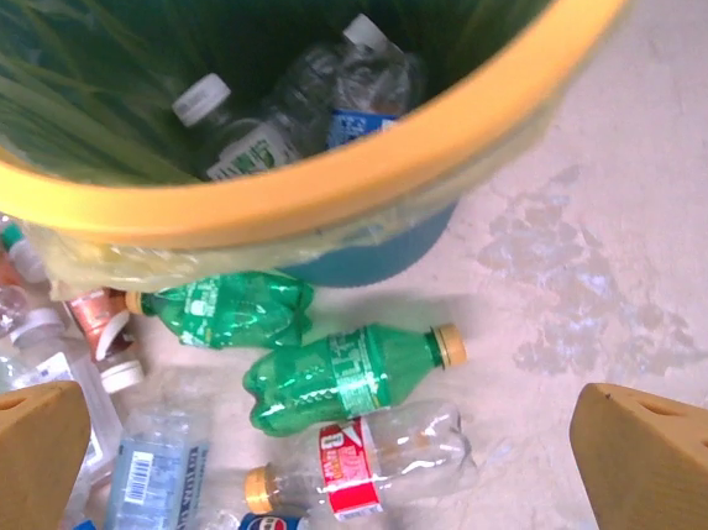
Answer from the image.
If a tool sits on the right side of the white cap near (209, 92) in the camera's view and pushes it sideways, will the white cap near (209, 92) move away from the gripper?
Yes
If a sheet were pulled sideways across the picture so it covered the bottle near (351, 374) before the white cap near (209, 92), which side would it come from, right or left?
Right
Suppose you stand behind the camera facing the same way. Which shoulder, right or left, is the bin near (505, 14) farther from?
Left
Which way should the bin near (505, 14) be pushed to move it toward the nearest side edge of the photo, left or right?
Right
